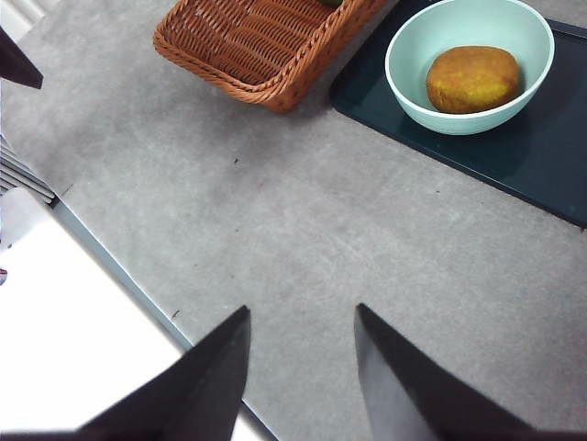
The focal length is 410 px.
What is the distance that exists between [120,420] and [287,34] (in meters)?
0.450

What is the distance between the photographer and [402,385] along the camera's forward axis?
0.261 ft

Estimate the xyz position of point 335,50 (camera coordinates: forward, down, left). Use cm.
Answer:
(41.7, -16.9, -3.5)

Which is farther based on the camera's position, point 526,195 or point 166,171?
point 166,171

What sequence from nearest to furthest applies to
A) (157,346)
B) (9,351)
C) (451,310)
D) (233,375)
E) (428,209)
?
1. (233,375)
2. (451,310)
3. (428,209)
4. (157,346)
5. (9,351)

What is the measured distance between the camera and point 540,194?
309 mm

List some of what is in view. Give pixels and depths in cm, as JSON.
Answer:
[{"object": "round orange-brown fruit", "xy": [472, 78], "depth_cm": 32.2}, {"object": "bowl", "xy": [404, 82], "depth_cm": 35.2}]

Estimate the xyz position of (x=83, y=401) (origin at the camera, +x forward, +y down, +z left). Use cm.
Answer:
(35.5, 15.6, 18.6)

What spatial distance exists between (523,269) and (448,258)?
5.0 cm

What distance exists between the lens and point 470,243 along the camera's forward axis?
315 mm

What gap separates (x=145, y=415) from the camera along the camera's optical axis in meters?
0.070

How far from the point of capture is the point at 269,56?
0.449 metres

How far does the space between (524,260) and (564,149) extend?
0.314ft

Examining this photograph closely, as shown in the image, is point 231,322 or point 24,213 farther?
point 24,213

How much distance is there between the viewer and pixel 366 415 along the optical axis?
0.945 feet

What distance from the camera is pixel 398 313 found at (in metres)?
0.309

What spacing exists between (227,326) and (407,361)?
4.5cm

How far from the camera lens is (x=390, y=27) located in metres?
0.425
